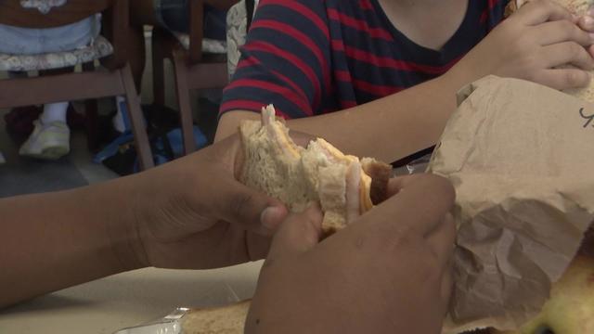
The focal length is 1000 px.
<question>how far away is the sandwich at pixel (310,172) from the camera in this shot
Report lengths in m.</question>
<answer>I'd estimate 0.690 m.</answer>
